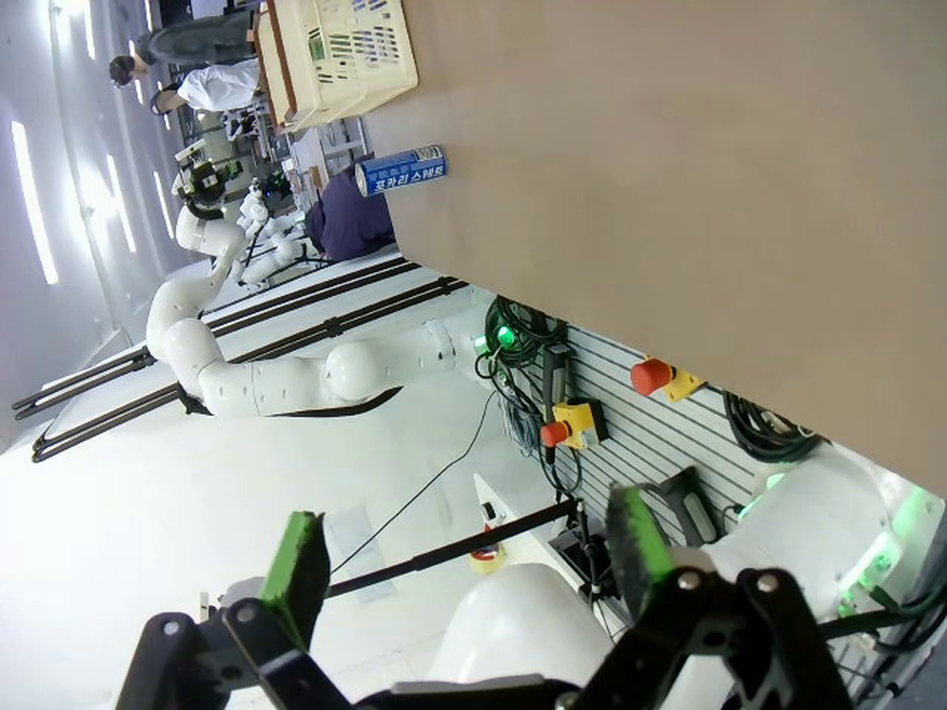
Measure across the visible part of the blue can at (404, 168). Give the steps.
Real size ~ 14.0 cm
Edges: (357, 182), (445, 157)
Size in the image = sqrt((445 - 357)**2 + (182 - 157)**2) = 91 px
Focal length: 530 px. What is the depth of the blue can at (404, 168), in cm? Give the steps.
Distance from the camera = focal length * real size / size in the image = 530 * 14.0 / 91 = 81.5 cm
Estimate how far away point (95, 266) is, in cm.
341.1
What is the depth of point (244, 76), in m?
2.927
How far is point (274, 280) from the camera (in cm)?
296.6
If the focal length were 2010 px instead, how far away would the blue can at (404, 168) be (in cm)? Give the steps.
Distance from the camera = focal length * real size / size in the image = 2010 * 14.0 / 91 = 309.2 cm
